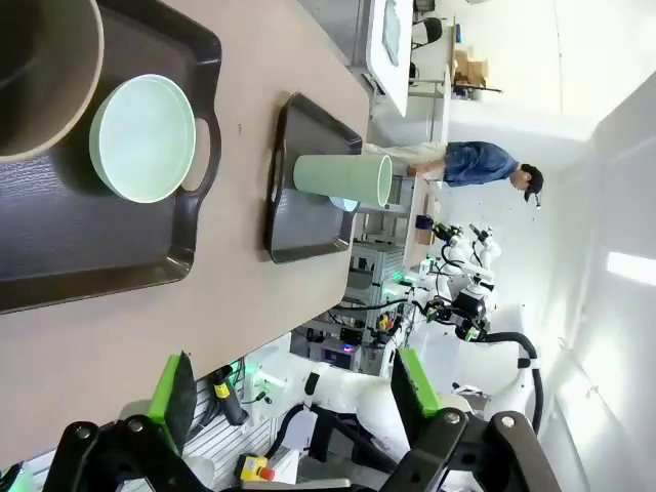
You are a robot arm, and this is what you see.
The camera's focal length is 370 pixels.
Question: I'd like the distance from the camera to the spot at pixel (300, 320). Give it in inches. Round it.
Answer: 32 inches

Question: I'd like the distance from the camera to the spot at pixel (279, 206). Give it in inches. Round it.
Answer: 24 inches

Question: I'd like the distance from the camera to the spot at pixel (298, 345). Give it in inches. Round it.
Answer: 122 inches

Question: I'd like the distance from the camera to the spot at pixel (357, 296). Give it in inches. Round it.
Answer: 96 inches

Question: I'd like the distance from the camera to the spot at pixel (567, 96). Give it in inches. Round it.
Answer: 135 inches

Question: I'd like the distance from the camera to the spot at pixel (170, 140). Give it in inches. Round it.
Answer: 13 inches

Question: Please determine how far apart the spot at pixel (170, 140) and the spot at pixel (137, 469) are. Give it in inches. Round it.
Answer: 12 inches

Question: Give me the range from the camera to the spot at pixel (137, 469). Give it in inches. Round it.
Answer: 3 inches

